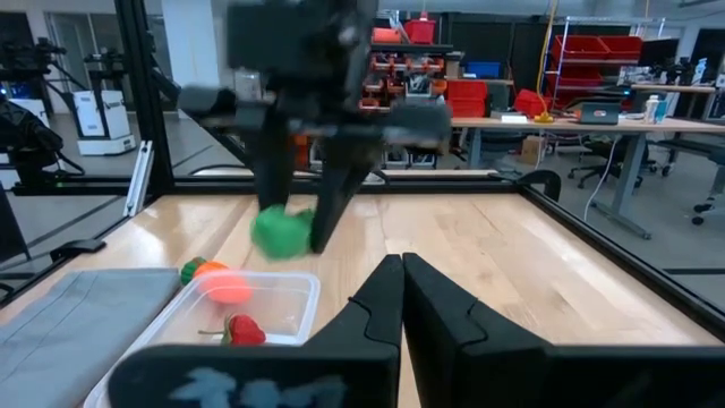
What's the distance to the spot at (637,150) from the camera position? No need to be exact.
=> 90 in
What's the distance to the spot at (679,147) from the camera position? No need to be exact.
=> 116 in
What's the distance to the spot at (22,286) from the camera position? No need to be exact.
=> 16 in
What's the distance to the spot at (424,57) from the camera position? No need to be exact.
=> 76 in
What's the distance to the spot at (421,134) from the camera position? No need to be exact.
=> 8 in
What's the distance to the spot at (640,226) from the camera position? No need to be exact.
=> 92 in
